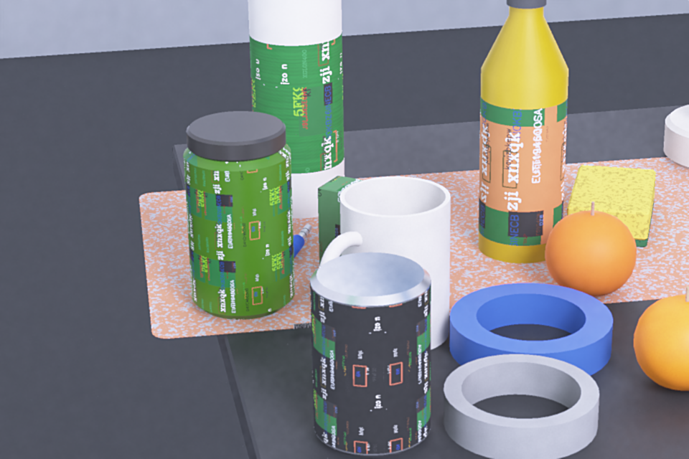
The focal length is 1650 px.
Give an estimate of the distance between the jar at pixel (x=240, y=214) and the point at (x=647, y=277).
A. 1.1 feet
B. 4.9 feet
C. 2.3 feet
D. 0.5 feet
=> A
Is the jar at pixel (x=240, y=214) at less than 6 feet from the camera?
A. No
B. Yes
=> B
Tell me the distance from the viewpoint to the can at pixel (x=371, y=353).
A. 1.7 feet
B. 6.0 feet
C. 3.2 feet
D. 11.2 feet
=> C
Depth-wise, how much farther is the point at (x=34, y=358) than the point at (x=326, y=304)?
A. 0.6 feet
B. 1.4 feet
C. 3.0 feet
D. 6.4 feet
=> D
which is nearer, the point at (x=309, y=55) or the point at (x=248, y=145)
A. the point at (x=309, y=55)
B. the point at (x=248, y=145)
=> B
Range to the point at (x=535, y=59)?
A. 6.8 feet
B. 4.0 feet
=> B
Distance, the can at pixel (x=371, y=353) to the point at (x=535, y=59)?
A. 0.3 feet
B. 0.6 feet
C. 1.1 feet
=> C
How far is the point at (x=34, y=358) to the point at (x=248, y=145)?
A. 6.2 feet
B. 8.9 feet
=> A
